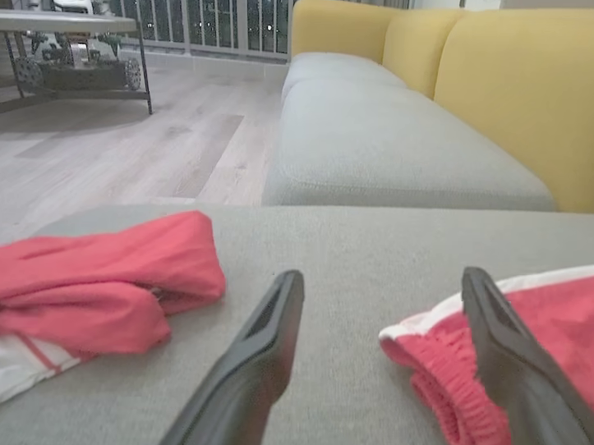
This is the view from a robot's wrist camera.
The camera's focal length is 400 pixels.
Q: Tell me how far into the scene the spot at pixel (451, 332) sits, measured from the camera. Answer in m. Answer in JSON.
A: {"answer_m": 0.245}
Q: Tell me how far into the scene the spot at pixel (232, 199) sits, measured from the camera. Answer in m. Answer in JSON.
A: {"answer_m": 1.359}
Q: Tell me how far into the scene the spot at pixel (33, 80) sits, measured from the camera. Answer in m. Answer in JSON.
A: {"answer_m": 2.353}
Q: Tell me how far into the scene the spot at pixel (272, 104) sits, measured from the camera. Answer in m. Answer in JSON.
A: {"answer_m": 2.519}
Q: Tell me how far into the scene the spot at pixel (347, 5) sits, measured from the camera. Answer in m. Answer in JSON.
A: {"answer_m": 2.401}
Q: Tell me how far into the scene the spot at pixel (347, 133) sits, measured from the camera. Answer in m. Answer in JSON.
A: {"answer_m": 0.837}
